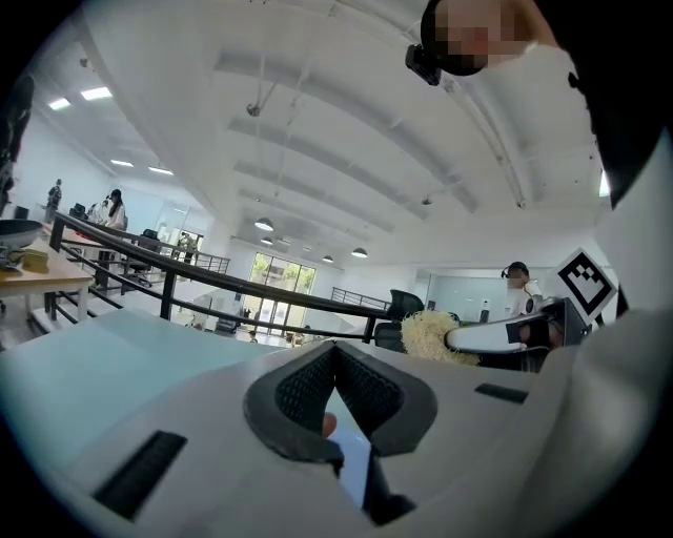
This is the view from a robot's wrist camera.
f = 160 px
(1) Taking 0.063 m as the threshold, is the sponge at (425, 336) beyond it from the camera? Answer yes or no.
Solution: yes
(2) Identify whichever of the point at (302, 242) and the point at (252, 195) lies farther from the camera.
Solution: point at (302, 242)
(3) For the log: distance between the sponge at (425, 336) and the point at (325, 229) in m? Just the number.
Solution: 6.60
(4) Is the point at (371, 280) in excess of 10 m from the lens? Answer yes or no.
Solution: no
(5) What's the camera's distance to the point at (443, 210) in m? Just the number.
Solution: 3.51
(6) whether the point at (206, 223) is farther from the viewer than the point at (272, 281)
Answer yes or no.
Solution: no
